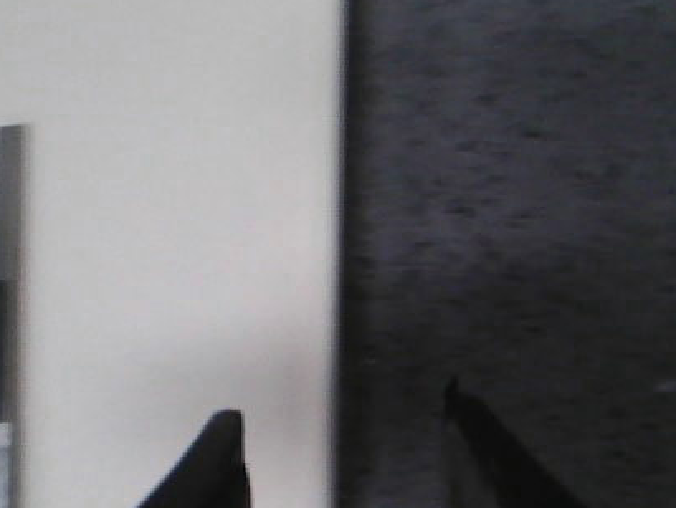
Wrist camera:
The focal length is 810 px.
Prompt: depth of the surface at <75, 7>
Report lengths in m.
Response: 0.216 metres

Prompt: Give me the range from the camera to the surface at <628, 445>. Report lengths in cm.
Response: 18.7 centimetres

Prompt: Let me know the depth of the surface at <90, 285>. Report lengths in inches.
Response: 8.2 inches

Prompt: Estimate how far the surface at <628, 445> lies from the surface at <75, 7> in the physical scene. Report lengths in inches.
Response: 6.9 inches

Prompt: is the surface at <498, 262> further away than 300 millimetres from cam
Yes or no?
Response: no

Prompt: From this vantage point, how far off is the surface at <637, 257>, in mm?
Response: 192 millimetres

